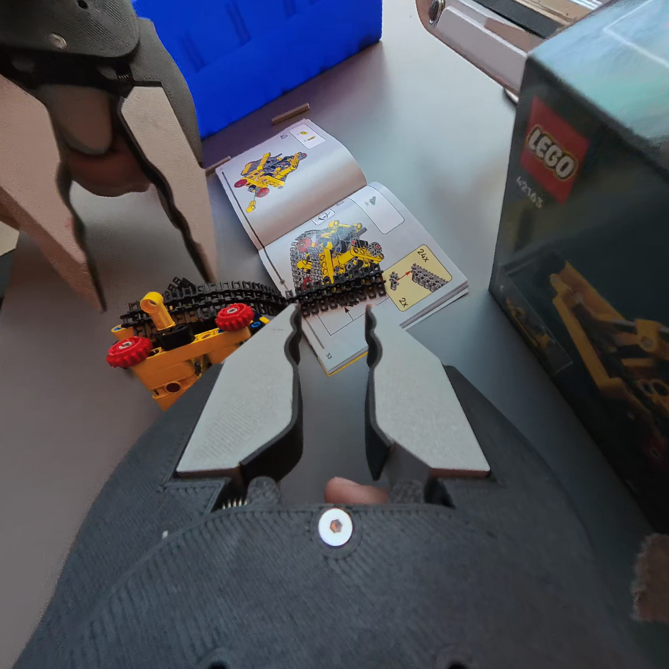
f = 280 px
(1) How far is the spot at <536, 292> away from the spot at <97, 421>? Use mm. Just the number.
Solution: 275
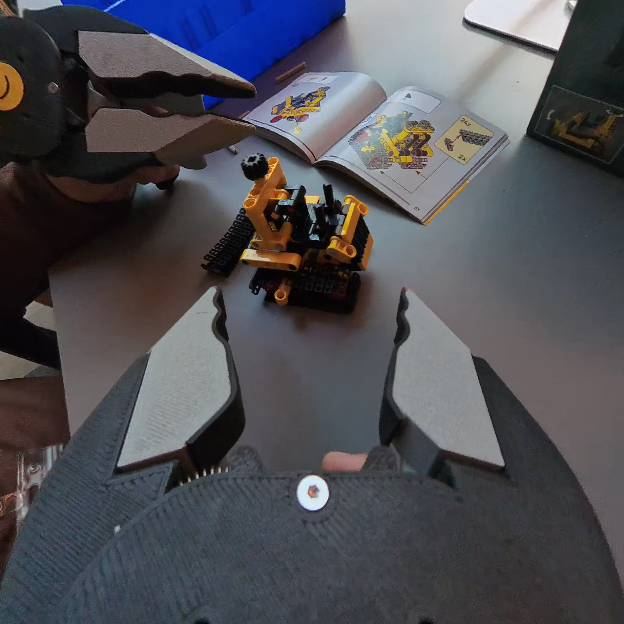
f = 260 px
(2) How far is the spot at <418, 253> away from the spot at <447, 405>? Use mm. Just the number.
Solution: 132
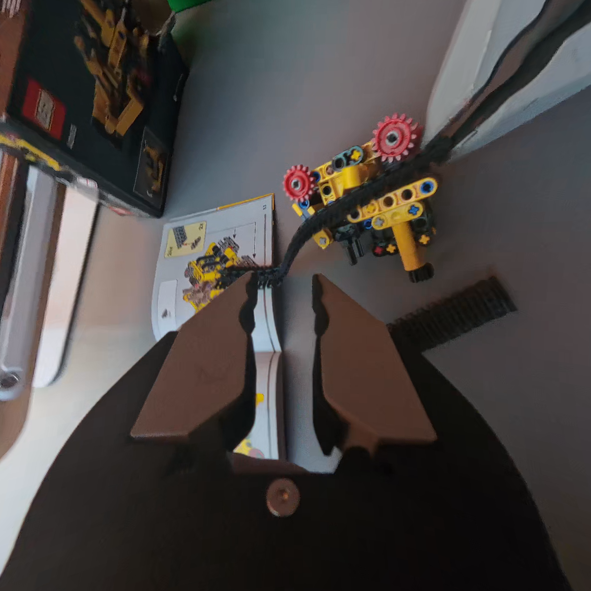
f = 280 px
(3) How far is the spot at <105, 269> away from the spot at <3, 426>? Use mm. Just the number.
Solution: 140
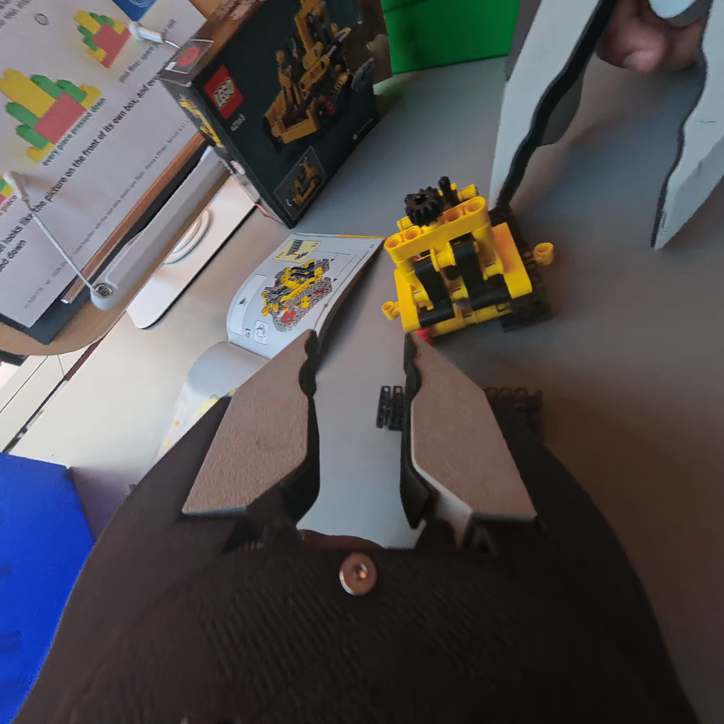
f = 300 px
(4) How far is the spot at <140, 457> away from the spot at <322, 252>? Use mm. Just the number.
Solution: 223
